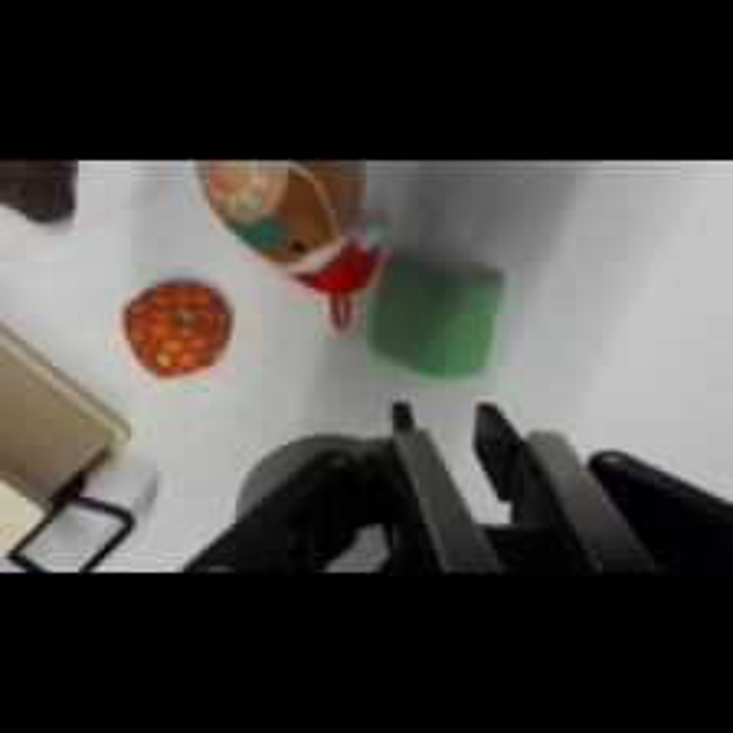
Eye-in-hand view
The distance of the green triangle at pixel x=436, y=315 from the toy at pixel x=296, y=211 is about 0.119 m.
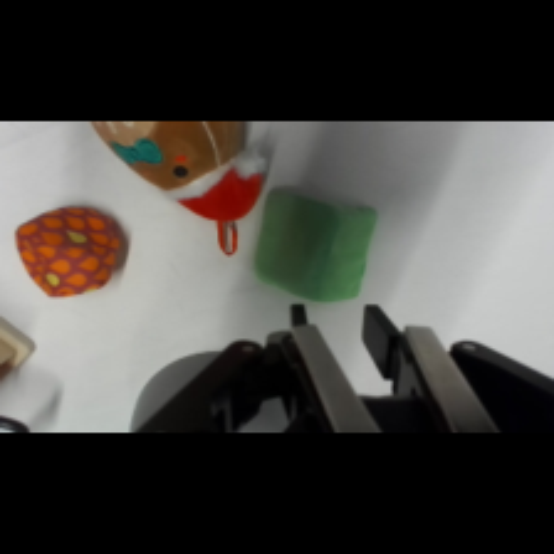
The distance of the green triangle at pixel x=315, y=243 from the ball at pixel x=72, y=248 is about 0.176 m.
